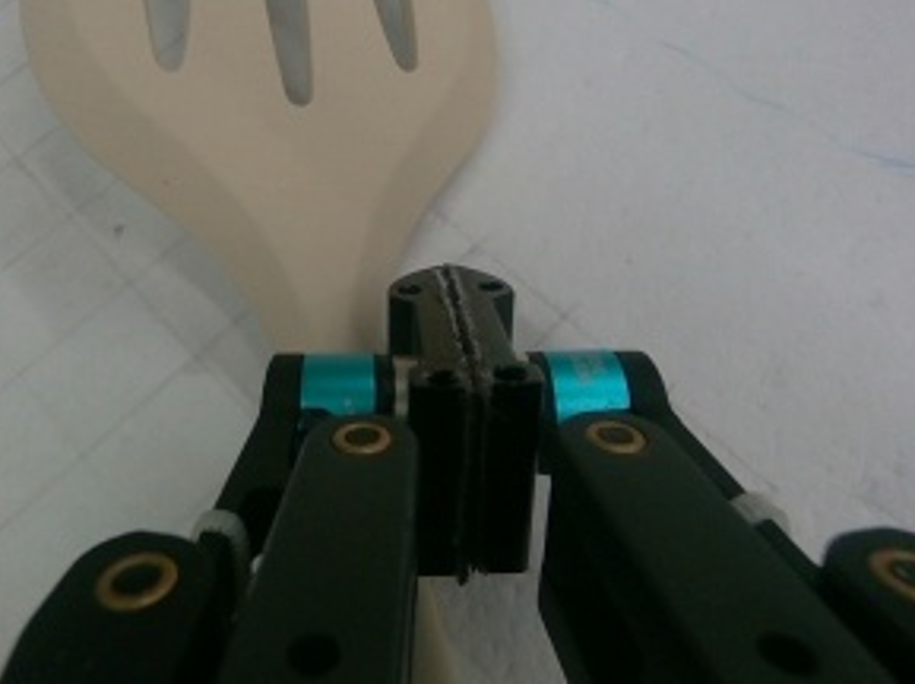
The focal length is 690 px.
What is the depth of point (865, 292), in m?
0.112
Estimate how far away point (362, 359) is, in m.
0.079
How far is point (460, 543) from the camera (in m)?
0.076
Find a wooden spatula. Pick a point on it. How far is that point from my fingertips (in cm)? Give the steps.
Where the fingertips would meet: at (427, 343), depth ≈ 11.2 cm
Wooden spatula: at (302, 185), depth ≈ 9.5 cm
Forward = object depth − fingertip depth = 9.5 − 11.2 = -1.7 cm
Right of the fingertips ≈ -1.9 cm
Down from the fingertips ≈ -2.3 cm
Total distance = √(forward² + right² + down²) = √((-1.7)² + (-1.9)² + (-2.3)²) = 3.4 cm
